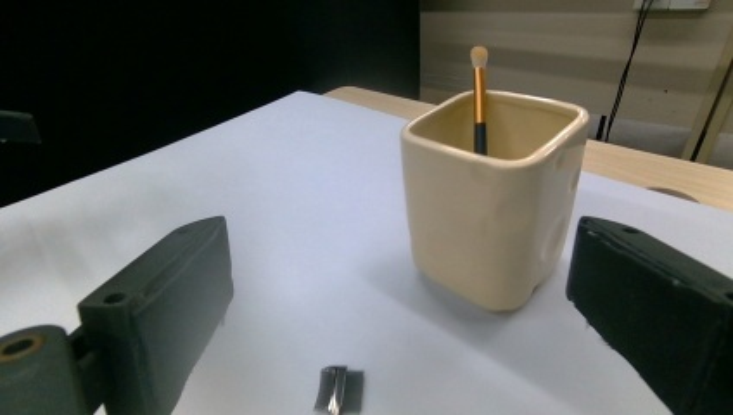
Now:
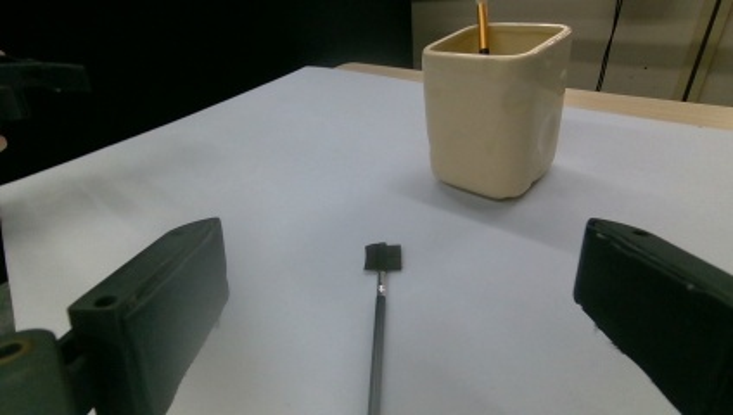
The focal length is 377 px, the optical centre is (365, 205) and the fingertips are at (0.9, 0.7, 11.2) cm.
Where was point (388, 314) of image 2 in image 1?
out of view
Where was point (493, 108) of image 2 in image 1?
[484, 217]
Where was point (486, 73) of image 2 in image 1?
[476, 176]
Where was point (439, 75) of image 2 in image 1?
[419, 164]
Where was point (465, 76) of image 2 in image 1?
[450, 174]
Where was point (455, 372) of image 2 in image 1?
out of view
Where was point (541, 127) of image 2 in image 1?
[547, 232]
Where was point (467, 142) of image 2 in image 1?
[453, 246]
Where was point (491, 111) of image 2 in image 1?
[482, 220]
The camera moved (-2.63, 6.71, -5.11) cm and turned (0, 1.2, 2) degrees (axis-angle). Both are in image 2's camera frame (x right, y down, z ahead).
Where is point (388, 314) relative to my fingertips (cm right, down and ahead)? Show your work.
Match in image 1: out of view, so can't triangulate
Estimated depth ≈ 22.1 cm
Right of the camera = (x - centre x) × depth / focal length = (388 - 365) × 22.1 / 377 = 1.3 cm
Down from the camera = (y - centre y) × depth / focal length = (314 - 205) × 22.1 / 377 = 6.4 cm
Offset = (right, down, depth) - fingertips = (1.3, 6.4, 22.1) - (0.9, 0.7, 11.2) = (0.4, 5.7, 10.9) cm
Between the fingers? no
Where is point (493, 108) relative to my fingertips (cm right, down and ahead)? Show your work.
Match in image 1: (484, 217)
Lens distortion: small
With the camera's turn undone = (484, 217) rotated by (0, -1.2, -2) degrees = (476, 213)
Disparity in y = 213 - 108 = 105 px
Pixels from centre = 213 - 205 = 8 px
Depth = (focal length × move down - pixels from centre × move ahead) / disparity = (377 × 6.71 - 8 × (-5.11)) / 105 = (2529.67 - (-40.88)) / 105 = 2570.55 / 105 = 24.5 cm
Right of the camera = (x - centre x) × depth / focal length = (493 - 365) × 24.5 / 377 = 8.3 cm
Down from the camera = (y - centre y) × depth / focal length = (108 - 205) × 24.5 / 377 = -6.3 cm
Offset = (right, down, depth) - fingertips = (8.3, -6.3, 24.5) - (0.9, 0.7, 11.2) = (7.4, -7.0, 13.3) cm
Between the fingers? no
